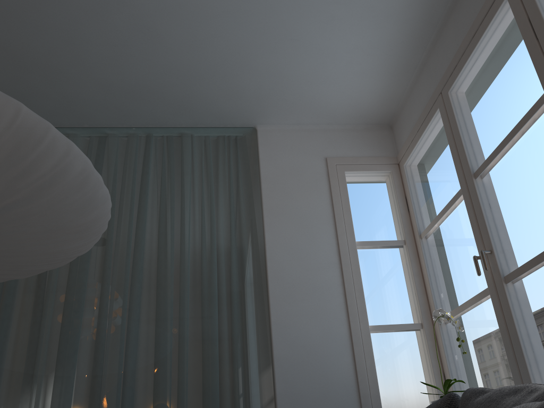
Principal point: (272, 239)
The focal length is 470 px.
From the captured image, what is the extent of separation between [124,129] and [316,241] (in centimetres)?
146

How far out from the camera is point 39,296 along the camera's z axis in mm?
2590

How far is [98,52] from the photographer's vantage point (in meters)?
2.54

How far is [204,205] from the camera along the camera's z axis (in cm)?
292

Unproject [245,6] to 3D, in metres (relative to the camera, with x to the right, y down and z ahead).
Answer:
(-0.13, -1.16, 2.34)

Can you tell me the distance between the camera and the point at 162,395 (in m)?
2.43

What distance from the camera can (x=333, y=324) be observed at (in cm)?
267

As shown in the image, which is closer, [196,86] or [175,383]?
[175,383]

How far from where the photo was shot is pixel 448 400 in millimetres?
1372

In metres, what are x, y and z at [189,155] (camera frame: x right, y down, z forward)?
(-0.54, -0.55, 3.06)

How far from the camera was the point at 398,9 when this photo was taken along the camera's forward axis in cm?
242

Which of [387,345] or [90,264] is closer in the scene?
[90,264]

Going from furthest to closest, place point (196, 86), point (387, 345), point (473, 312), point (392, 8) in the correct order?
point (387, 345), point (473, 312), point (196, 86), point (392, 8)

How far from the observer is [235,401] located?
2.45 metres

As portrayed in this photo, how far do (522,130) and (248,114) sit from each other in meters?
17.0

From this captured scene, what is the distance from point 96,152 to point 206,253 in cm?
100

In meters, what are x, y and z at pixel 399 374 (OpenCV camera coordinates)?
(7.76, 8.23, 28.54)

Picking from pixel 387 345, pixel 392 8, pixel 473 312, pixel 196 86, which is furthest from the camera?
pixel 387 345

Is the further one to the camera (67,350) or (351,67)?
(351,67)

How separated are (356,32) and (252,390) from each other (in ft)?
6.54

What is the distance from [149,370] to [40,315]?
2.19 feet

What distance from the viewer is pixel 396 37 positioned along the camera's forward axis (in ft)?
8.48

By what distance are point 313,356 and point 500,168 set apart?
25952 mm
